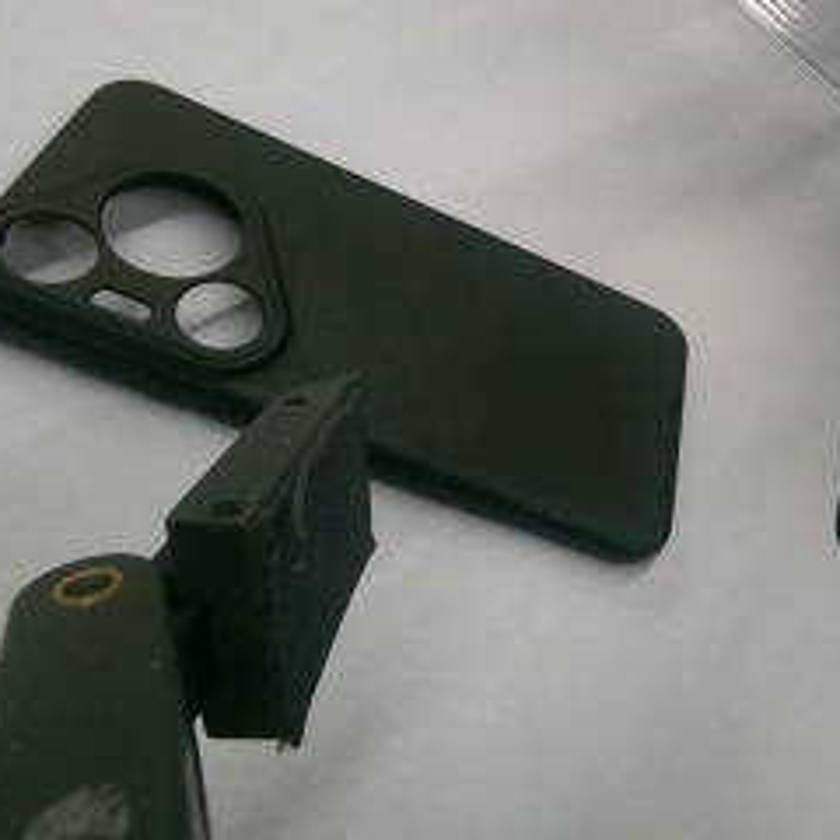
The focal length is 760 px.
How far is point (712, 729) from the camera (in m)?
0.172
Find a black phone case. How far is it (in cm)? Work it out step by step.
Position in the image: (519, 365)
Endpoints: (12, 186), (678, 433)
Size in pixels = √((678 − 12)² + (433 − 186)²) = 710 px
Physical size ≈ 16.3 cm
Depth = focal length × physical size ÷ size in pixels = 760 × 16.3 ÷ 710 = 17.4 cm
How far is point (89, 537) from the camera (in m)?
0.142
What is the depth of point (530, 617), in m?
0.168
